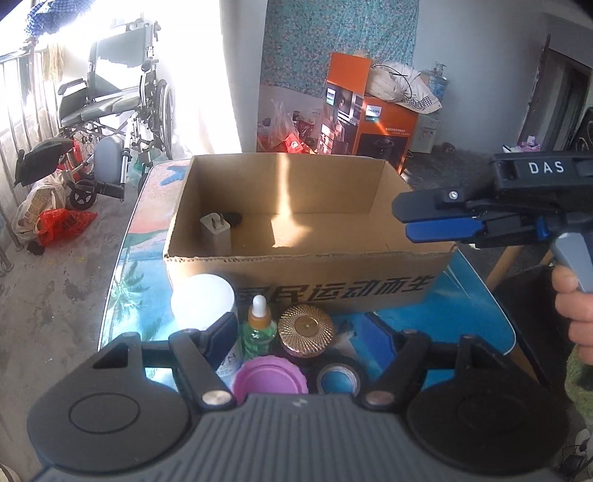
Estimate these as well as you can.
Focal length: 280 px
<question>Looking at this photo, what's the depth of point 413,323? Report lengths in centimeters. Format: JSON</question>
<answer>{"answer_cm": 34.9}</answer>
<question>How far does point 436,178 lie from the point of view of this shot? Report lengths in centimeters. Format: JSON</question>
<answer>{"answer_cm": 191.9}</answer>
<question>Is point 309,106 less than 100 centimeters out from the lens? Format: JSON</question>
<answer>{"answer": false}</answer>
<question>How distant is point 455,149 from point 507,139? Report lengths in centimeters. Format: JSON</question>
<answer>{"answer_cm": 111.8}</answer>
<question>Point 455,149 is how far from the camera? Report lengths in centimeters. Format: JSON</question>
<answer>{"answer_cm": 261.9}</answer>
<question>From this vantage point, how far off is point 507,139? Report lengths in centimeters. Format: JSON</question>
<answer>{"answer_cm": 272.3}</answer>
